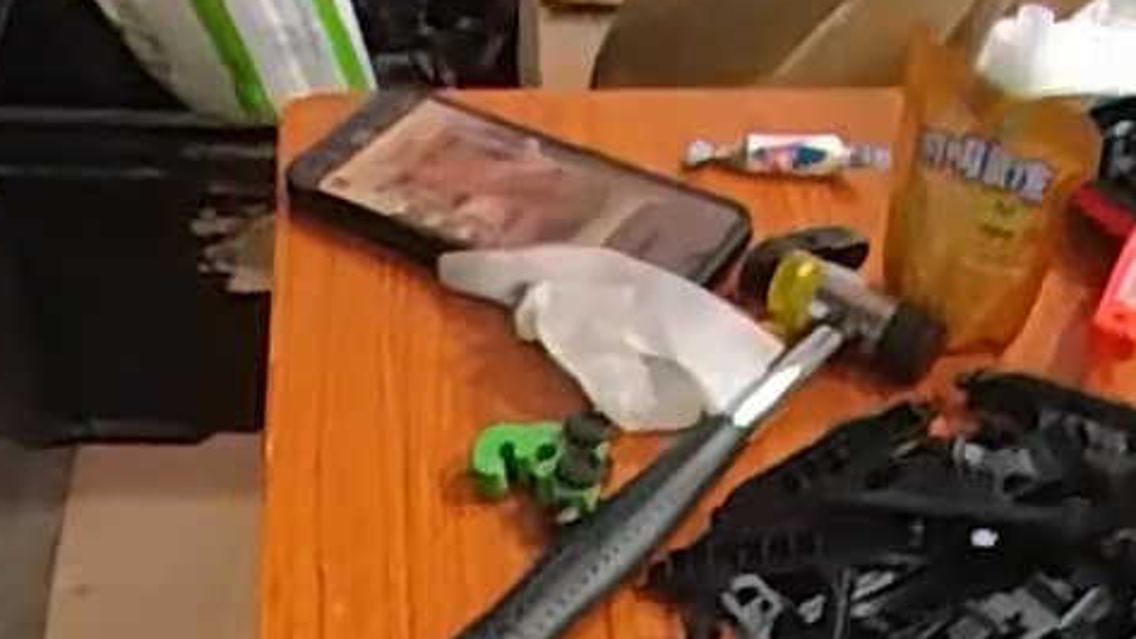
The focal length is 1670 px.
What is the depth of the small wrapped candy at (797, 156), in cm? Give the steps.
Opposite edges: (682, 156), (890, 156)
Physical span: about 8.1 cm
Apparent span = 890 - 682 = 208 px
Distance = focal length * physical span / apparent span = 1670 * 8.1 / 208 = 65.0 cm
